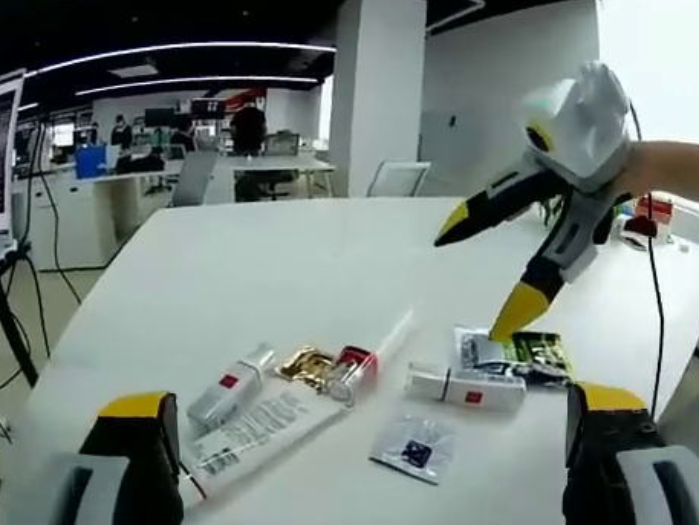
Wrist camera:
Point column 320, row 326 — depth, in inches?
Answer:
Roughly 16.6 inches from the viewpoint.
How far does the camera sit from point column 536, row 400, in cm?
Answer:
28.1 centimeters.
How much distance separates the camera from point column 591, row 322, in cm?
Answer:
It's about 41.3 centimeters away.
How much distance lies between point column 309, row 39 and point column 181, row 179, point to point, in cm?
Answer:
approx 347.6 centimeters
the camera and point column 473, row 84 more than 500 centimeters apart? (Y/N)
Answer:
N.
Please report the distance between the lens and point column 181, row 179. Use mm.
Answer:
About 1911 millimeters from the camera.
